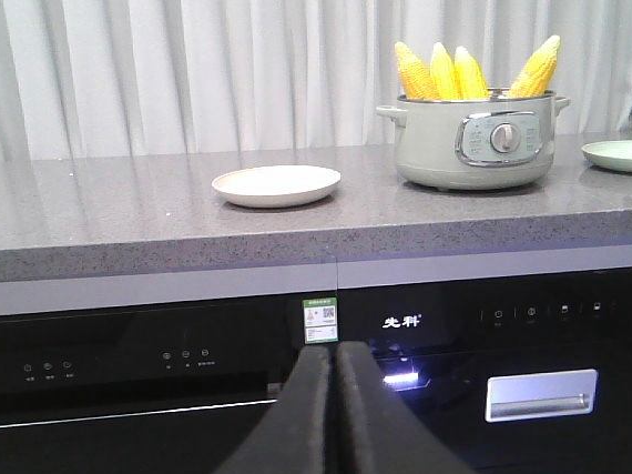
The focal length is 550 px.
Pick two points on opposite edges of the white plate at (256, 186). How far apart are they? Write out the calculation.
Actual size ≈ 18.3 cm
Edges: (213, 186), (335, 186)
Size in pixels = 335 - 213 = 122 px
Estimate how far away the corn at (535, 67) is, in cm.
83.5
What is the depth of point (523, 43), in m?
1.250
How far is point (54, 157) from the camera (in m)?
1.242
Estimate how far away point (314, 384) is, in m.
0.078
